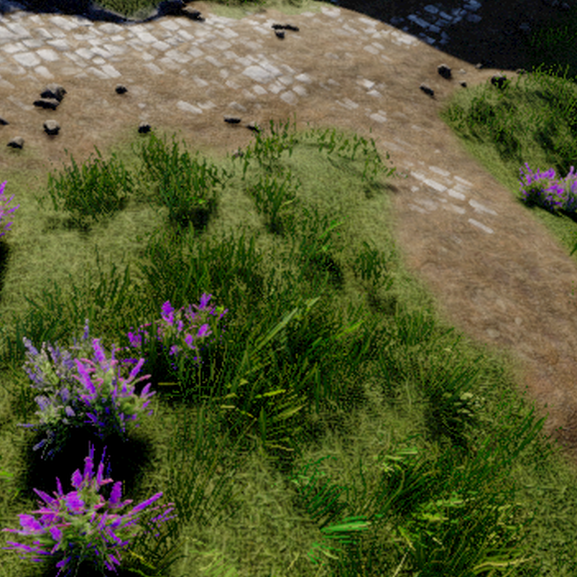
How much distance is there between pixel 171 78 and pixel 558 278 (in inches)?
250

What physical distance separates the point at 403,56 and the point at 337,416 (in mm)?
8526

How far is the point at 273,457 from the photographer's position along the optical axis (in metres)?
3.61

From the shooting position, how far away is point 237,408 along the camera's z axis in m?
3.62

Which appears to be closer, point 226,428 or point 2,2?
point 226,428

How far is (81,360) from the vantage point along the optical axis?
366 centimetres

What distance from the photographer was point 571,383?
4.83 metres

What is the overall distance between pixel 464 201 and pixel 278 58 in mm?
4583

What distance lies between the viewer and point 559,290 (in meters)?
5.70

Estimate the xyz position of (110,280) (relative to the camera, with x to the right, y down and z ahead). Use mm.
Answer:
(-1600, -112, 4959)

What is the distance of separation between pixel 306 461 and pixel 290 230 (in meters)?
2.40

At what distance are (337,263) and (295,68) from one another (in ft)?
17.2

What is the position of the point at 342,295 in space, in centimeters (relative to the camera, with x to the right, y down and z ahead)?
(54, 3, 511)

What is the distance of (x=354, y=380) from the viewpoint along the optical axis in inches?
173

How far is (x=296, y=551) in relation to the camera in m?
3.37

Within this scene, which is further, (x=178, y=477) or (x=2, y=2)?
(x=2, y=2)

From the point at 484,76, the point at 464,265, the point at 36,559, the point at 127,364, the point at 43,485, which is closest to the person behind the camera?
the point at 36,559

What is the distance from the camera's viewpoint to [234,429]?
12.5 feet

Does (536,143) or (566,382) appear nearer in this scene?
(566,382)

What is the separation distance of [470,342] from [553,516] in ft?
4.79

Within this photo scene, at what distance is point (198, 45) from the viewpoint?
29.3ft

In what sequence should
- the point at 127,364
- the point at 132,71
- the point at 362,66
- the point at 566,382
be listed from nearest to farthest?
the point at 127,364, the point at 566,382, the point at 132,71, the point at 362,66

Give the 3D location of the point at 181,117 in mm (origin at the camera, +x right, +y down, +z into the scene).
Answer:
(-1555, -2536, 7557)
